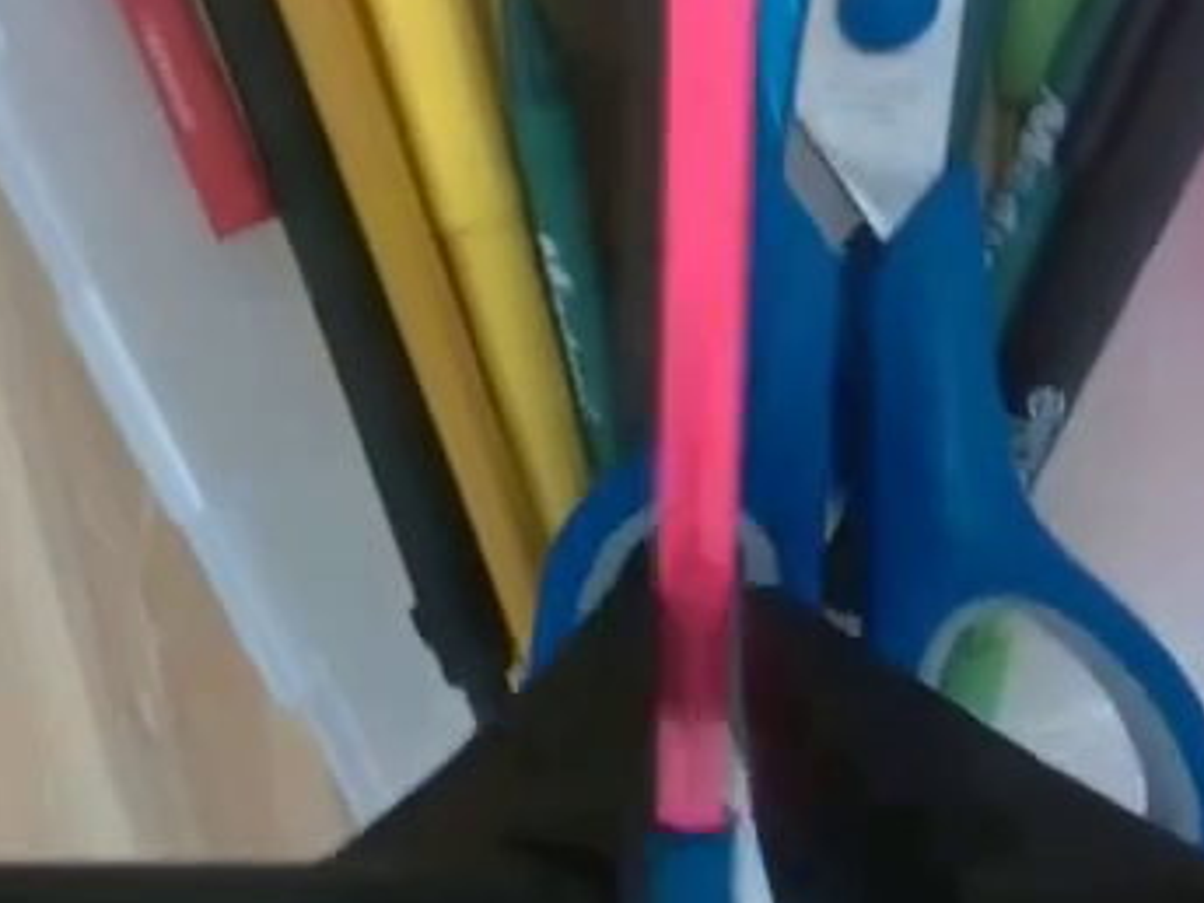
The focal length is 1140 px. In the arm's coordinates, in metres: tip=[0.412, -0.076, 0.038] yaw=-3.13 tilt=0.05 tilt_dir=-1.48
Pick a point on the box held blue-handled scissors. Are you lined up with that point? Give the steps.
Box held blue-handled scissors: pixel (939, 463)
Where the gripper would land: (669, 470)
Gap right in the image ≈ 0.025 m
Gap up in the image ≈ 0.012 m
Image right, in the arm's axes = (cos(yaw), sin(yaw)) = (cos(-3.13), sin(-3.13)) = (-1.000, -0.012)
Image up, in the arm's axes = (-sin(yaw), cos(yaw)) = (0.012, -1.000)
Move = gap right × image right + gap up × image up = 0.025 × (-1.000, -0.012) + 0.012 × (0.012, -1.000) = (-0.025, -0.012) m
New position = tip + move = (0.412, -0.076) + (-0.025, -0.012) = (0.387, -0.088) m
Length of the move = √((-0.025)² + (-0.012)²) = 0.028 m
Lined up (within 0.02 m)? 0.028 ≥ 0.02, so no
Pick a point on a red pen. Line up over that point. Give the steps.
Red pen: pixel (155, 8)
Where the gripper would land: (669, 470)
Gap right in the image ≈ -0.060 m
Gap up in the image ≈ 0.058 m
Image right, in the arm's axes = (cos(yaw), sin(yaw)) = (cos(-3.13), sin(-3.13)) = (-1.000, -0.012)
Image up, in the arm's axes = (-sin(yaw), cos(yaw)) = (0.012, -1.000)
Move = gap right × image right + gap up × image up = -0.060 × (-1.000, -0.012) + 0.058 × (0.012, -1.000) = (0.061, -0.057) m
New position = tip + move = (0.412, -0.076) + (0.061, -0.057) = (0.473, -0.133) m
Length of the move = √(0.061² + (-0.057)²) = 0.083 m
Lined up before moving (within 0.02 m)? 0.083 ≥ 0.02, so no
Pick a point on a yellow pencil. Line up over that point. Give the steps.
Yellow pencil: pixel (421, 148)
Where the gripper would land: (669, 470)
Gap right in the image ≈ -0.030 m
Gap up in the image ≈ 0.042 m
Image right, in the arm's axes = (cos(yaw), sin(yaw)) = (cos(-3.13), sin(-3.13)) = (-1.000, -0.012)
Image up, in the arm's axes = (-sin(yaw), cos(yaw)) = (0.012, -1.000)
Move = gap right × image right + gap up × image up = -0.030 × (-1.000, -0.012) + 0.042 × (0.012, -1.000) = (0.031, -0.042) m
New position = tip + move = (0.412, -0.076) + (0.031, -0.042) = (0.443, -0.118) m
Length of the move = √(0.031² + (-0.042)²) = 0.052 m
Lined up before moving (within 0.02 m)? 0.052 ≥ 0.02, so no
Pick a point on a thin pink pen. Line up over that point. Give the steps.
Thin pink pen: pixel (701, 253)
Where the gripper would land: (669, 470)
Gap right in the image ≈ -0.002 m
Gap up in the image ≈ 0.036 m
Image right, in the arm's axes = (cos(yaw), sin(yaw)) = (cos(-3.13), sin(-3.13)) = (-1.000, -0.012)
Image up, in the arm's axes = (-sin(yaw), cos(yaw)) = (0.012, -1.000)
Move = gap right × image right + gap up × image up = -0.002 × (-1.000, -0.012) + 0.036 × (0.012, -1.000) = (0.002, -0.036) m
New position = tip + move = (0.412, -0.076) + (0.002, -0.036) = (0.414, -0.112) m
Length of the move = √(0.002² + (-0.036)²) = 0.036 m
Lined up before moving (within 0.02 m)? 0.036 ≥ 0.02, so no
